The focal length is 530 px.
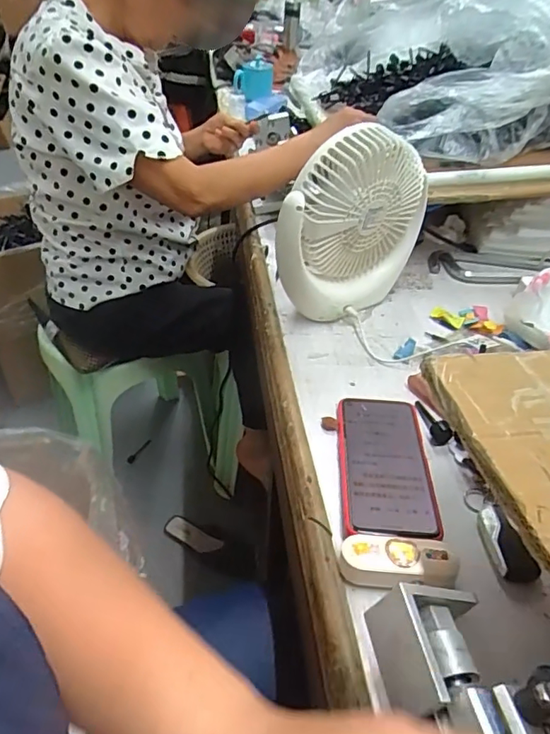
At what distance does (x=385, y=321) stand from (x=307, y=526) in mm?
323

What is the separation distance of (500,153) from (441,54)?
32.4 centimetres

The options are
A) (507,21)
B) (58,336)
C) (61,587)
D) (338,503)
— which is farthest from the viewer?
(58,336)

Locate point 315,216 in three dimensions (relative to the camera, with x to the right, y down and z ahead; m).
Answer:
(0.043, -0.158, 0.556)

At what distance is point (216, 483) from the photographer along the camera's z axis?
1274 mm

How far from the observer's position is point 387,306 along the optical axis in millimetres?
684

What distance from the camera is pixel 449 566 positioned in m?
0.376

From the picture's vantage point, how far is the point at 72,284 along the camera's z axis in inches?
35.29

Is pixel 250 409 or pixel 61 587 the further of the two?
pixel 250 409

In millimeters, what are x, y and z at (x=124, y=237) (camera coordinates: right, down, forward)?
(-247, -213, 866)

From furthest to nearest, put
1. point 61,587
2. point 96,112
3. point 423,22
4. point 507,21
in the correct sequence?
point 423,22 > point 507,21 > point 96,112 > point 61,587

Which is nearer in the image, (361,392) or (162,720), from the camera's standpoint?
(162,720)

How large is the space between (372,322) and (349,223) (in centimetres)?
13.8

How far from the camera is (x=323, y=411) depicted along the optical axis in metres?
0.527

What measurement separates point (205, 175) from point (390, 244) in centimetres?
27.4

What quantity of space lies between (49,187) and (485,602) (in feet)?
2.595

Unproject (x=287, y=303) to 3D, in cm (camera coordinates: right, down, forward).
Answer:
(1.5, -7.9, 65.4)

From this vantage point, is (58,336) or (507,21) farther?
(58,336)

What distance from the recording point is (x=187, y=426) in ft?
4.897

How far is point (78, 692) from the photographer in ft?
0.765

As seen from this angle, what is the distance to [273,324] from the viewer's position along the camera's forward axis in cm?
62.7

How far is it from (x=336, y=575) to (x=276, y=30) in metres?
2.743

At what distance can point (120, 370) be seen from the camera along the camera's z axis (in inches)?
40.23
